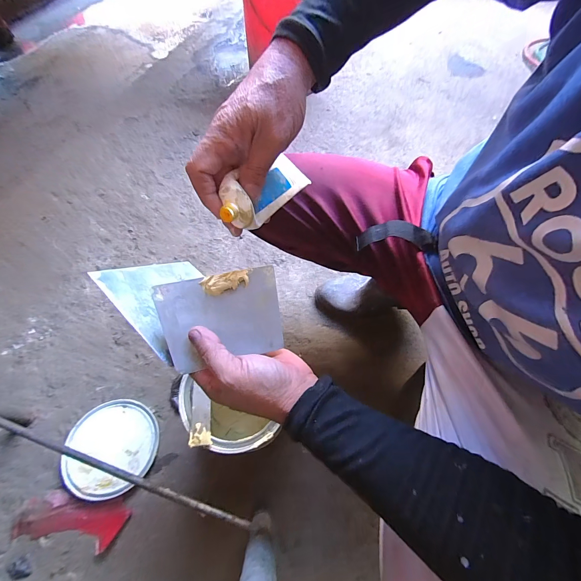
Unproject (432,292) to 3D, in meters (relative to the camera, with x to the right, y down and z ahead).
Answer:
(0.171, 0.002, 0.351)

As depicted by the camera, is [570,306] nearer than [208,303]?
Yes

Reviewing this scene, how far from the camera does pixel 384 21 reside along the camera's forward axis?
260 millimetres

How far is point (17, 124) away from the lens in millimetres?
1086

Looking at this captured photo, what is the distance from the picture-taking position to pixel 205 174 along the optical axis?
0.782 feet

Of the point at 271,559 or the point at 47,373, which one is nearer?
the point at 271,559

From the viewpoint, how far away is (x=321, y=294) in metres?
0.667

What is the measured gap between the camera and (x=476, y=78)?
1.243 metres

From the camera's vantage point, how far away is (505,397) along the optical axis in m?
0.302

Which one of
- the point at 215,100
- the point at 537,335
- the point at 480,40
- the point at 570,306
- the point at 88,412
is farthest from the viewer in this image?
the point at 480,40

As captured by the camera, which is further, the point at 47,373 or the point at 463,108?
the point at 463,108

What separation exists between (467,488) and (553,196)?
0.196 meters

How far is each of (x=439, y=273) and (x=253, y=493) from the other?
0.468 metres

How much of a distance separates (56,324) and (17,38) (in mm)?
1788

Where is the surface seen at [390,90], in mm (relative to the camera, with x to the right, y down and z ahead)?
(373, -743, 1082)

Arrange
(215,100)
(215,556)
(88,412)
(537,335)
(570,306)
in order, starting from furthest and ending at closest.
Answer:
1. (215,100)
2. (88,412)
3. (215,556)
4. (537,335)
5. (570,306)

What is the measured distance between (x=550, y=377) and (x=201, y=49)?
1.660 metres

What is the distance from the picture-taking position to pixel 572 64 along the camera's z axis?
0.494 ft

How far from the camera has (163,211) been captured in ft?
2.657

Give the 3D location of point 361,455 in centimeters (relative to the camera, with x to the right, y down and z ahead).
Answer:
(5.5, 12.8, 22.7)

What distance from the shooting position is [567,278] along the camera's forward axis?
0.168 metres

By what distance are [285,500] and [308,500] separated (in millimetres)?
40

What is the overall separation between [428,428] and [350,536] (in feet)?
1.031
